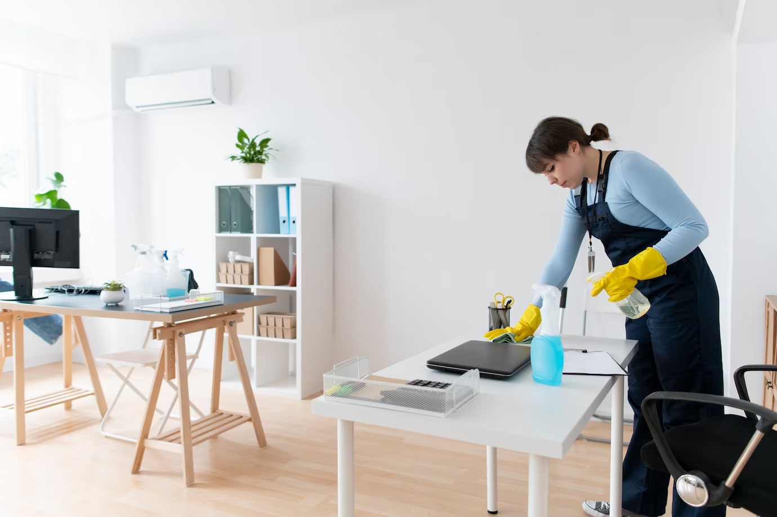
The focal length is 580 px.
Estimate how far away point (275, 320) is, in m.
4.078
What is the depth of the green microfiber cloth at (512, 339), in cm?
187.3
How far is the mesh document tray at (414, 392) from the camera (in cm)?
130.1
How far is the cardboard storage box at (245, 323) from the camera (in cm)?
421.1
